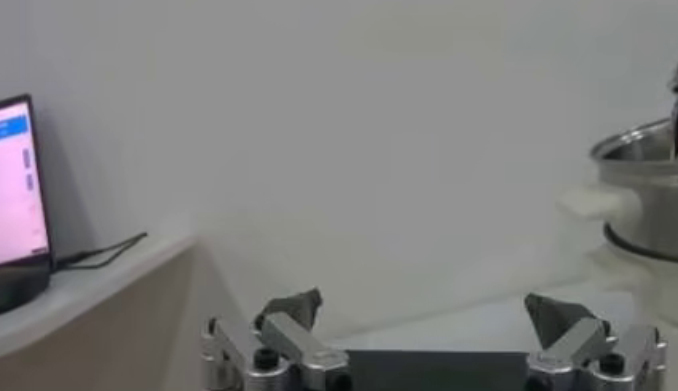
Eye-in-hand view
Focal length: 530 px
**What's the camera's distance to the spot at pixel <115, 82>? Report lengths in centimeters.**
79.9 centimeters

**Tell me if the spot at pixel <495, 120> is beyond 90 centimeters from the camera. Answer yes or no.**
no

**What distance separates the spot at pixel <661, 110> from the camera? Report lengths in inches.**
26.0 inches

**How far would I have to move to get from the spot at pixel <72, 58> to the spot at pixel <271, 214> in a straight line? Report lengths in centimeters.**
36.8 centimeters

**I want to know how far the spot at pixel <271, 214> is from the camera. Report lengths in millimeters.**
790 millimeters

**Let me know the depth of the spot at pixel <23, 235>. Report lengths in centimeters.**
79.7 centimeters

